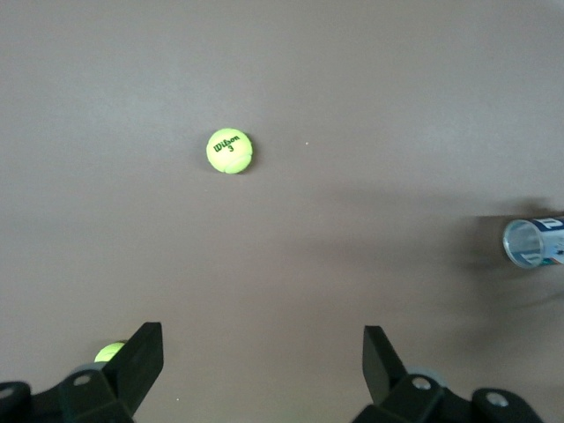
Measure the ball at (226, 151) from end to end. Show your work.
Real span: about 6.8 cm
Endpoints: (206, 151), (252, 151)
Apparent span = 252 - 206 = 46 px
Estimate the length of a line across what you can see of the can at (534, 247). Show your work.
Real span: about 7.8 cm
Endpoints: (532, 218), (536, 267)
Apparent span = sqrt((536 - 532)^2 + (267 - 218)^2) = 49 px
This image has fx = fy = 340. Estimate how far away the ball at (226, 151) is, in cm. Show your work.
Depth = focal length * real span / apparent span = 340 * 6.8 / 46 = 50.3 cm
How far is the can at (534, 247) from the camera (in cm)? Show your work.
Depth = focal length * real span / apparent span = 340 * 7.8 / 49 = 54.1 cm
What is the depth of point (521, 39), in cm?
53.7
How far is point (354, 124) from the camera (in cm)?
55.7
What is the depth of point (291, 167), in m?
0.568
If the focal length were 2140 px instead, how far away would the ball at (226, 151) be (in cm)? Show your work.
Depth = focal length * real span / apparent span = 2140 * 6.8 / 46 = 316.3 cm
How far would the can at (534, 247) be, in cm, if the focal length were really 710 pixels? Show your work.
Depth = focal length * real span / apparent span = 710 * 7.8 / 49 = 113.0 cm
